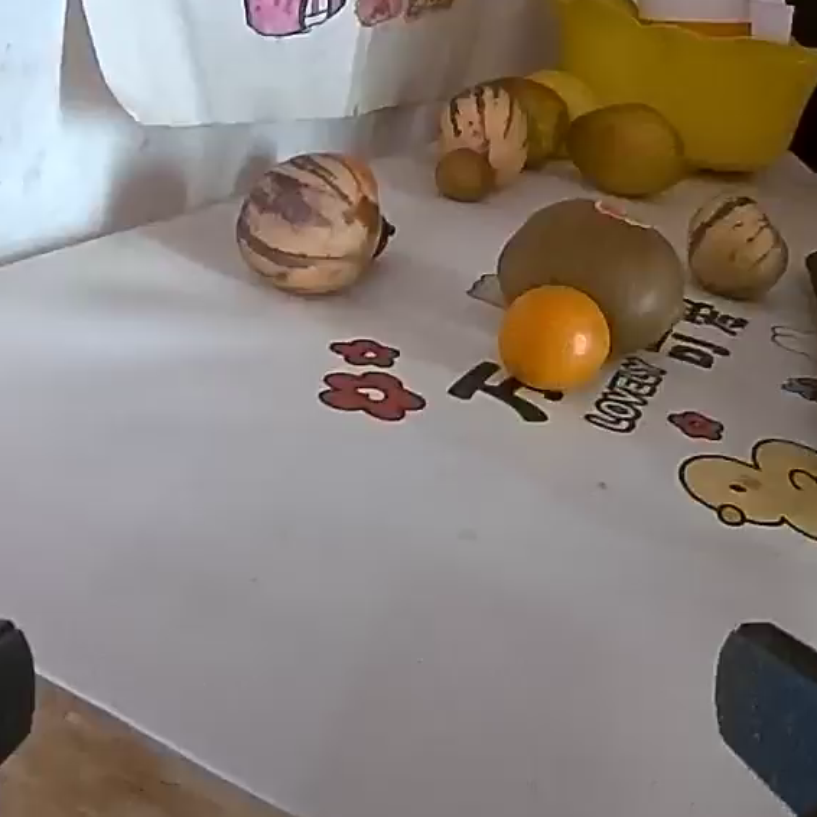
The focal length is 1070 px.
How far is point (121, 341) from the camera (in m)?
0.317
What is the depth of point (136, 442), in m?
0.268
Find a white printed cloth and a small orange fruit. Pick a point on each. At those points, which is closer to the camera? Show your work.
White printed cloth: pixel (220, 527), depth ~ 24.2 cm
Small orange fruit: pixel (555, 337), depth ~ 32.8 cm
Depths: 24.2 < 32.8
Answer: white printed cloth
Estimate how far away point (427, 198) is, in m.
0.533
